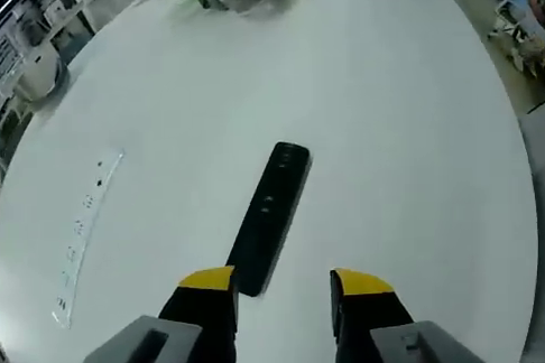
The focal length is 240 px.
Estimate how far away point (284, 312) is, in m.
0.172
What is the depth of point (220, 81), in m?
0.319
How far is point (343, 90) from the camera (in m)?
0.287
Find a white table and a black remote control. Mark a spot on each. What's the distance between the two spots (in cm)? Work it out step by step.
White table: at (398, 110), depth: about 26.4 cm
Black remote control: at (269, 216), depth: about 20.9 cm
Gap across the image: about 18.7 cm
Depth gap = 26.4 - 20.9 = 5.5 cm
Distance = sqrt(gap across the image^2 + depth gap^2) = sqrt(18.7^2 + 5.5^2) = 19.5 cm
